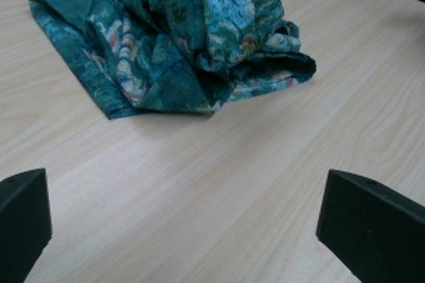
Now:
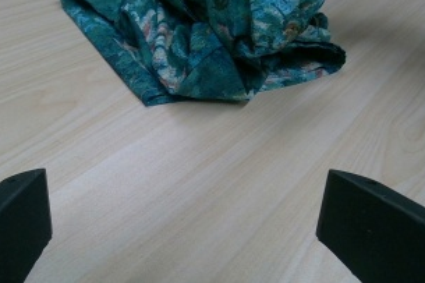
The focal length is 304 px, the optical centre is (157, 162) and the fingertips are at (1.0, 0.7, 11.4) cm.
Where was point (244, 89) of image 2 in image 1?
[207, 102]
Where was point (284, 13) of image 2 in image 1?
[240, 27]
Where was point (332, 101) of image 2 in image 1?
[300, 111]
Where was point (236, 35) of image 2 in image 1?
[194, 49]
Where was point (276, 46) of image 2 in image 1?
[233, 60]
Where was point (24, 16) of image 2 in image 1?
out of view
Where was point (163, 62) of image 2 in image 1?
[127, 74]
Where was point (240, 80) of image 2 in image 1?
[202, 92]
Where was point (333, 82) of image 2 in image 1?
[303, 92]
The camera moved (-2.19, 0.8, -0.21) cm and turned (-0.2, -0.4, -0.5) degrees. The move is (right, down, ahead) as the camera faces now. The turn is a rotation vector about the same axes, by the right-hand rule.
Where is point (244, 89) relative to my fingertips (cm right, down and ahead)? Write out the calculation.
In image 1: (207, 102)
Lens distortion: small
With the camera's turn undone = (207, 102) rotated by (0.2, 0.4, 0.5) degrees = (210, 101)
Parallax in x = 210 − 244 = -34 px
Pixels from centre = 210 − 157 = 53 px
Depth = (focal length × move right − pixels from centre × move ahead) / parallax = (304 × (-2.19) − 53 × (-0.21)) / (-34) = (-665.76 − (-11.13)) / (-34) = -654.63 / (-34) = 19.3 cm
Right of the camera = (x − centre x) × depth / focal length = (244 − 157) × 19.3 / 304 = 5.5 cm
Down from the camera = (y − centre y) × depth / focal length = (89 − 162) × 19.3 / 304 = -4.6 cm
From the fingertips = (right, down, depth) − fingertips = (5.5, -4.6, 19.3) − (1.0, 0.7, 11.4) = (4.5, -5.3, 7.9) cm
Between the fingers? no
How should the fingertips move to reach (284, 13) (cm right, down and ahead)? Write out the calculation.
In image 1: (240, 27)
Lens distortion: small
With the camera's turn undone = (240, 27) rotated by (0.2, 0.4, 0.5) degrees = (244, 26)
Parallax in x = 244 − 284 = -40 px
Pixels from centre = 244 − 157 = 87 px
Depth = (focal length × move right − pixels from centre × move ahead) / parallax = (304 × (-2.19) − 87 × (-0.21)) / (-40) = (-665.76 − (-18.27)) / (-40) = -647.49 / (-40) = 16.2 cm
Right of the camera = (x − centre x) × depth / focal length = (284 − 157) × 16.2 / 304 = 6.8 cm
Down from the camera = (y − centre y) × depth / focal length = (13 − 162) × 16.2 / 304 = -7.9 cm
From the fingertips = (right, down, depth) − fingertips = (6.8, -7.9, 16.2) − (1.0, 0.7, 11.4) = (5.8, -8.6, 4.8) cm
Between the fingers? no
